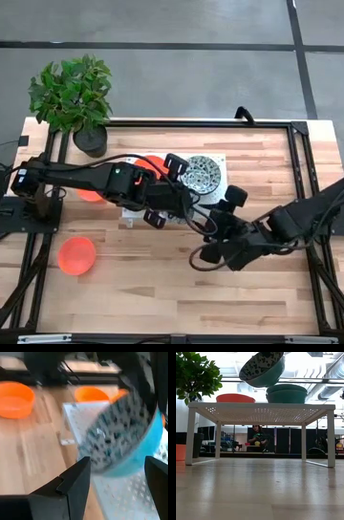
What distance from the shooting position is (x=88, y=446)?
0.22 meters

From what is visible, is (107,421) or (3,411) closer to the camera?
(107,421)

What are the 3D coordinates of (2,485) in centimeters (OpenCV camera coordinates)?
(-17.4, 10.7, 34.8)

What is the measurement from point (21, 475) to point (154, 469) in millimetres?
346

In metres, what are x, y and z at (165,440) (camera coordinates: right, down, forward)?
(0.130, 0.007, 0.223)

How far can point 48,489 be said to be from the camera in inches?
2.46

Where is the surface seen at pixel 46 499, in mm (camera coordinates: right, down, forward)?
(-10, 18, 44)

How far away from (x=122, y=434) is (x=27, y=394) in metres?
0.39

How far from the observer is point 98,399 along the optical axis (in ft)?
1.84

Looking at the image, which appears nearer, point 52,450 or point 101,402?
point 101,402

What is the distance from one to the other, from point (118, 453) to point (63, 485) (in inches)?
5.28

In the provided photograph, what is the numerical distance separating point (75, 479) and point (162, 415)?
115 mm

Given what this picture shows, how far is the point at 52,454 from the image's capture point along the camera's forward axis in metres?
0.41

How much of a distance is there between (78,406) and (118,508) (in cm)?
22.4

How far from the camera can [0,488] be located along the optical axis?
34.4 cm

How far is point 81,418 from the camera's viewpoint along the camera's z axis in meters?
0.32

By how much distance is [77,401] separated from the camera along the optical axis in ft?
1.76

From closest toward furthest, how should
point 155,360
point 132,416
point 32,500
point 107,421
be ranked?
point 32,500 → point 155,360 → point 132,416 → point 107,421

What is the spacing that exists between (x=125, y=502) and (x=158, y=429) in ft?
0.45

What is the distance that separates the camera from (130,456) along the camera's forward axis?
0.13 meters

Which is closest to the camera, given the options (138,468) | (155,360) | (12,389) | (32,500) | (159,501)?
(32,500)

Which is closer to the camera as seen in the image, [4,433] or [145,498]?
[145,498]

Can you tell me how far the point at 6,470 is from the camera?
36.9cm
